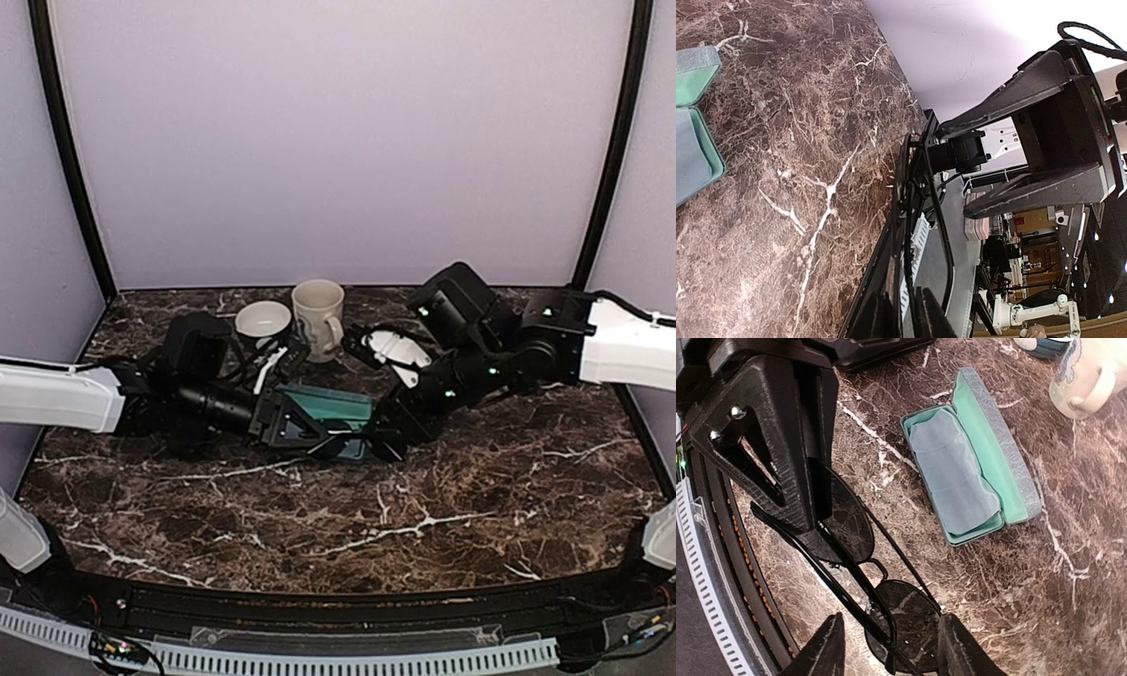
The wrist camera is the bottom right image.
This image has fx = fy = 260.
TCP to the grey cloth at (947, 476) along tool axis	19.5 centimetres.
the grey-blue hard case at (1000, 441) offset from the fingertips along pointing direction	14.8 centimetres.
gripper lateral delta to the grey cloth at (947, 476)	6.0 centimetres right.
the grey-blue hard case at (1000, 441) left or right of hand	Right.
